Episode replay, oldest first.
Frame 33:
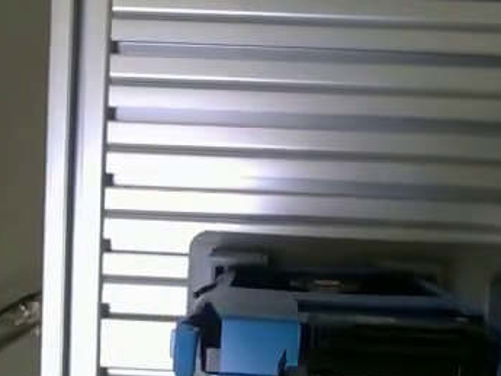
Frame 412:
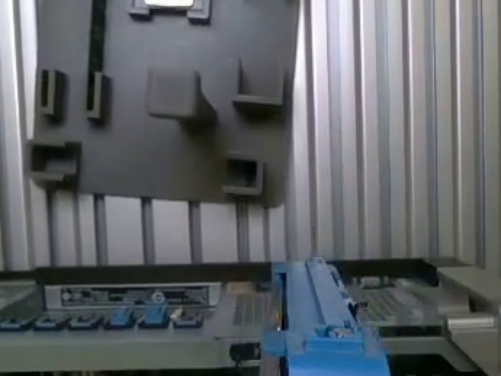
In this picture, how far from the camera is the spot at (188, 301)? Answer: 0.451m
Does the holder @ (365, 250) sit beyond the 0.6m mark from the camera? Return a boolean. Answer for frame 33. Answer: false
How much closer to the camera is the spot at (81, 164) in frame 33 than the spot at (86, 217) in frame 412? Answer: 0.120m
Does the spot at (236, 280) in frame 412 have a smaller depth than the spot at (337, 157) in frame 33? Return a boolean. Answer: false
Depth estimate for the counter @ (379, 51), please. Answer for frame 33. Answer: 0.340m
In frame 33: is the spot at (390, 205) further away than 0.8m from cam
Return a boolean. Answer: false
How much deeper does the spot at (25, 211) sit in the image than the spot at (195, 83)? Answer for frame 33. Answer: 0.806m
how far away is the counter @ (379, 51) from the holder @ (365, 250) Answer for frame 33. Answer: 0.119m
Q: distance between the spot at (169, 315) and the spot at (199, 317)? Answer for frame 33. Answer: 0.158m
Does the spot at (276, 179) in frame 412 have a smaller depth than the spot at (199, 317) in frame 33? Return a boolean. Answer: false
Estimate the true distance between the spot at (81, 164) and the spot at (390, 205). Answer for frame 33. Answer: 0.189m
